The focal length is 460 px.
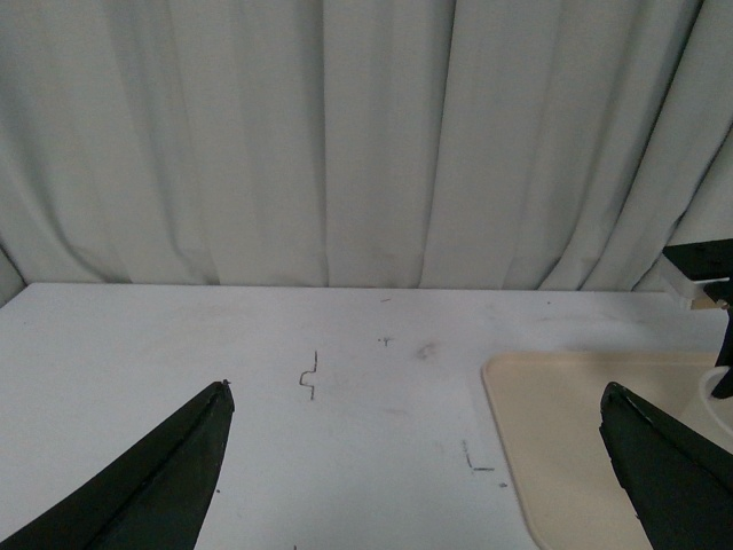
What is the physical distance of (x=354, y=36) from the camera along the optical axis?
0.41m

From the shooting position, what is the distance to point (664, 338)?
52.8 centimetres

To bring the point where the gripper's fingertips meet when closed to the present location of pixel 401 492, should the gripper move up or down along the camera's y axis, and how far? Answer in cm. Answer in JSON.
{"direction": "down", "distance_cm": 14.2}

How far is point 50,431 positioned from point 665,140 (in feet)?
2.16

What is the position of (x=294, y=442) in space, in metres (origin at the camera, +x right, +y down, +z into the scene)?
(-0.061, 0.138, 0.392)

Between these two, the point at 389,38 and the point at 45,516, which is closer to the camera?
the point at 45,516

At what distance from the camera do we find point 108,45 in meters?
0.42

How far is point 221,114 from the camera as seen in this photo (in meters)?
0.45

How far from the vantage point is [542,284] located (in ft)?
1.99

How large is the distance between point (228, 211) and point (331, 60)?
203 mm

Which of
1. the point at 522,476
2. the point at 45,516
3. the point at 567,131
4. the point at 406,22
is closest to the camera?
the point at 45,516

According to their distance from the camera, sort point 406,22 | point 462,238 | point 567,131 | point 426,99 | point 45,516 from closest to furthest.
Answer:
1. point 45,516
2. point 406,22
3. point 426,99
4. point 567,131
5. point 462,238

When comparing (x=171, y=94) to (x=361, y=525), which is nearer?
(x=361, y=525)

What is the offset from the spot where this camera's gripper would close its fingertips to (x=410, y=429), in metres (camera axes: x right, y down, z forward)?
(0.031, 0.110, 0.306)

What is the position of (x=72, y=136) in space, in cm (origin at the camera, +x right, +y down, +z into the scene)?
(-30.9, -15.2, 47.6)

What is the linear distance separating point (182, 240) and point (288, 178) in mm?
162

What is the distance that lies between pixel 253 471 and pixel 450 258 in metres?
0.34

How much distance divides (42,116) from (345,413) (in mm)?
430

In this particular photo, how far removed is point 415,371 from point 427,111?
263 mm

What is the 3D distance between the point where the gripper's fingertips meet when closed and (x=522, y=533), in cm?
29.3

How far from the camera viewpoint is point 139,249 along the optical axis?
0.56 metres

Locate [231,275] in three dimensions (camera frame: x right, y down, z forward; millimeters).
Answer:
(-173, -8, 590)

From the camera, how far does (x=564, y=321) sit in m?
0.56

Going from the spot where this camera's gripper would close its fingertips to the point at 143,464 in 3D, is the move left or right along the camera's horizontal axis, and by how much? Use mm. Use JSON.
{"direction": "left", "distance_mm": 44}

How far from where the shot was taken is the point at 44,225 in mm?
539

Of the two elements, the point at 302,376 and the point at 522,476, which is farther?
the point at 302,376

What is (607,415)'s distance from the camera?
0.10 m
